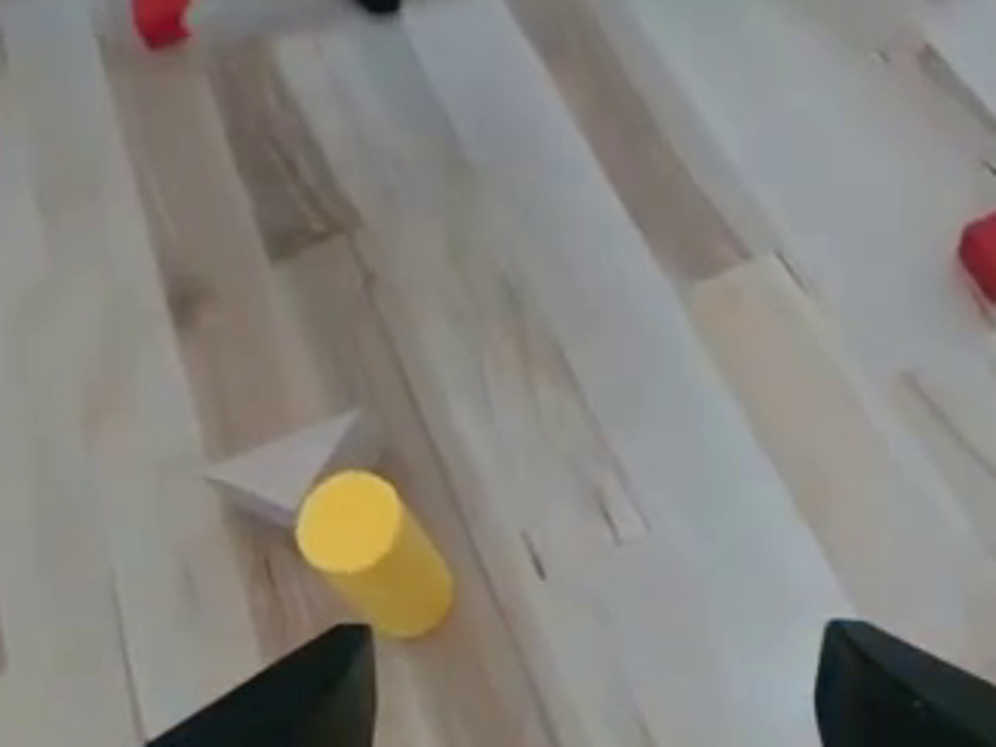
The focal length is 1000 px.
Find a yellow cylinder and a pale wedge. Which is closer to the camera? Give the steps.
Yellow cylinder: at (376, 548), depth ≈ 26.7 cm
Pale wedge: at (287, 471), depth ≈ 31.8 cm
Depths: 26.7 < 31.8
Closer: yellow cylinder
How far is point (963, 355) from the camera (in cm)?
32.4
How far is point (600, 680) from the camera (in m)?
0.303
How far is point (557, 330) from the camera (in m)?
0.356
